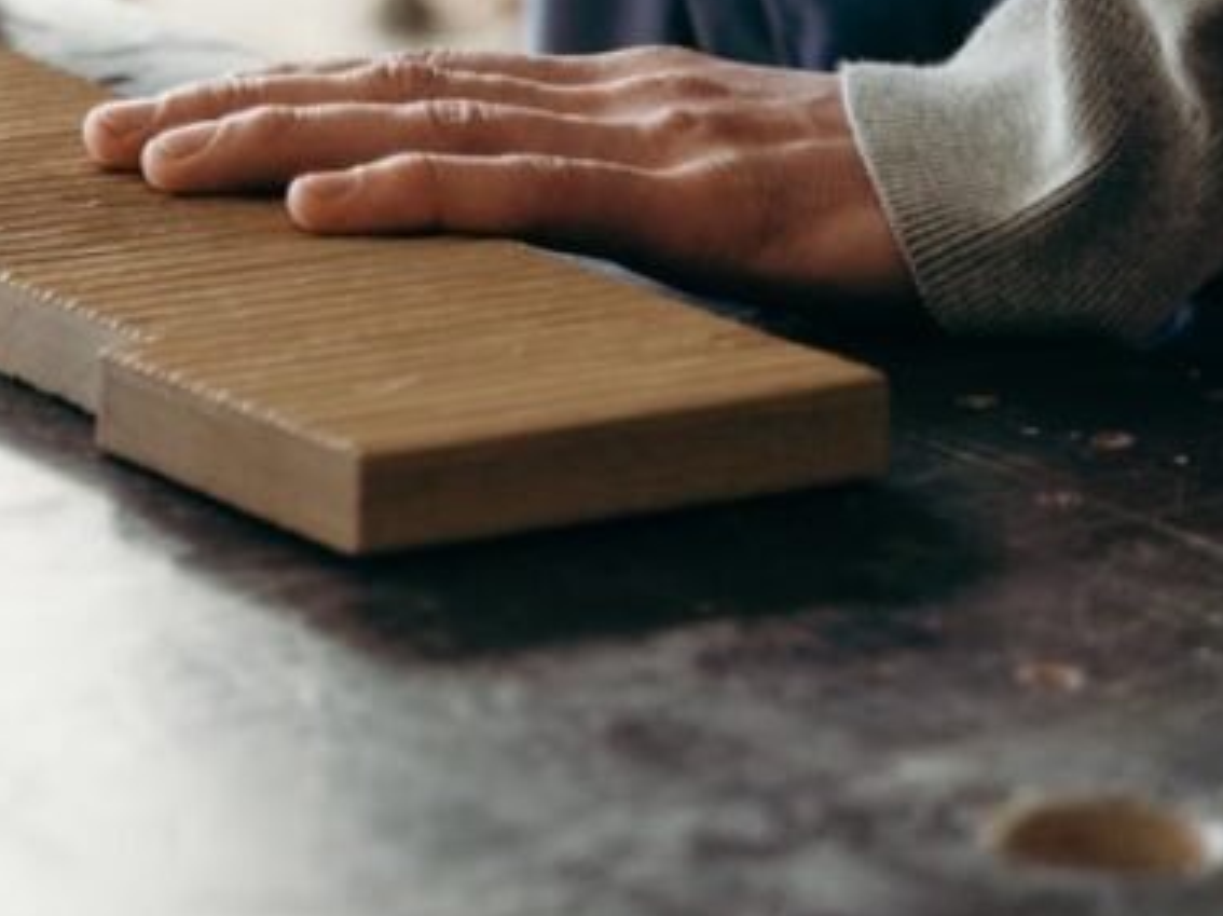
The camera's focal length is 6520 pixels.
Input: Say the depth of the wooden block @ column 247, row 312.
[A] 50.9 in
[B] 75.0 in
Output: [A]
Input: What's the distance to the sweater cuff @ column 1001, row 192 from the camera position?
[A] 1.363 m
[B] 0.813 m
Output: [A]
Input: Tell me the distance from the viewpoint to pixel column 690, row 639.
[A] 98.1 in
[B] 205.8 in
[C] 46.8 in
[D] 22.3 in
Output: [C]
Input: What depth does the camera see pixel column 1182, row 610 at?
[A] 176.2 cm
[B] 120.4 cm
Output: [B]
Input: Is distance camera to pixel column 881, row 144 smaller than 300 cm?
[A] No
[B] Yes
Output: [B]
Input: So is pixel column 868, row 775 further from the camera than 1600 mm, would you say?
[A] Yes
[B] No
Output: [B]
